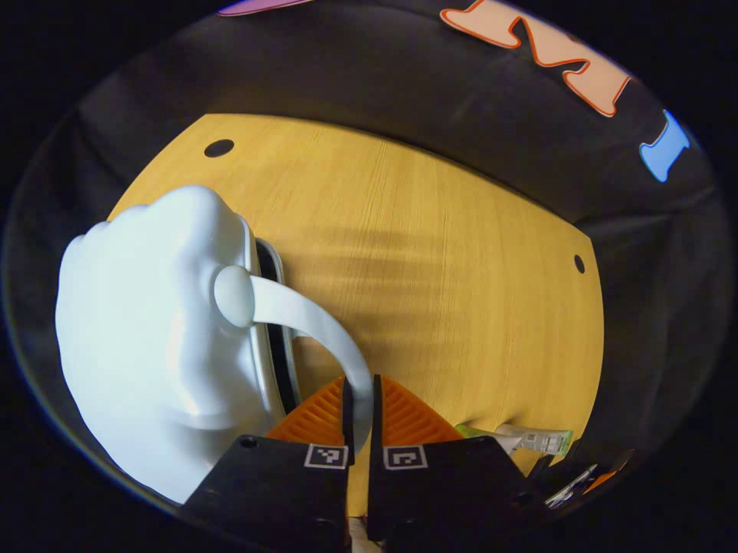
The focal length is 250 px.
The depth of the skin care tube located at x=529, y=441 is 0.20 m.
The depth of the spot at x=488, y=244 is 0.37 m.
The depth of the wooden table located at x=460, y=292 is 0.33 m.
